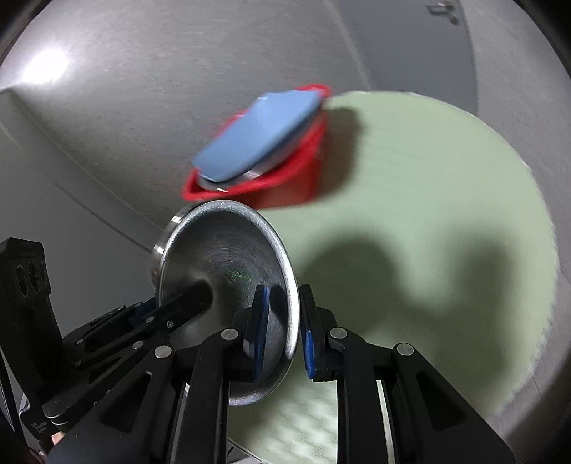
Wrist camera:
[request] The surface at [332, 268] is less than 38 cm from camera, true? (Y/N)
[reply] Y
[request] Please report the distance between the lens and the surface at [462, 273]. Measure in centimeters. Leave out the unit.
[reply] 14.5
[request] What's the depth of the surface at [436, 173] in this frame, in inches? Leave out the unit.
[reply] 8.1
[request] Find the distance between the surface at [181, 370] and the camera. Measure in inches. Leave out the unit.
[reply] 2.5
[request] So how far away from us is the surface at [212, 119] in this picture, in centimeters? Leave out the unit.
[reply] 109.1
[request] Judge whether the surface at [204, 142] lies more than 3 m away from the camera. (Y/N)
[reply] N
